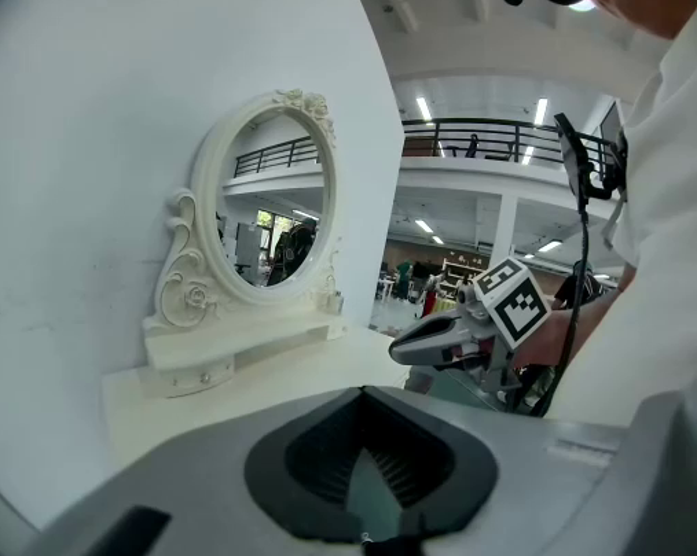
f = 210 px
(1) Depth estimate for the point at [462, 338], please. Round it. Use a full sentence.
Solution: The distance from the camera to the point at [462, 338] is 0.22 meters.
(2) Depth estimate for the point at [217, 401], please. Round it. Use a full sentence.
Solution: The distance from the camera to the point at [217, 401] is 0.35 meters.
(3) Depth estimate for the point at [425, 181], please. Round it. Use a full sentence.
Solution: The distance from the camera to the point at [425, 181] is 3.06 meters.
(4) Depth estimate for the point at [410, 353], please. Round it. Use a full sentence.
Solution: The distance from the camera to the point at [410, 353] is 0.24 meters.
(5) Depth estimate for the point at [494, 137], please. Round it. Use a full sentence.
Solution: The distance from the camera to the point at [494, 137] is 2.74 meters.
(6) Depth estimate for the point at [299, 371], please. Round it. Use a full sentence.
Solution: The distance from the camera to the point at [299, 371] is 0.55 meters.
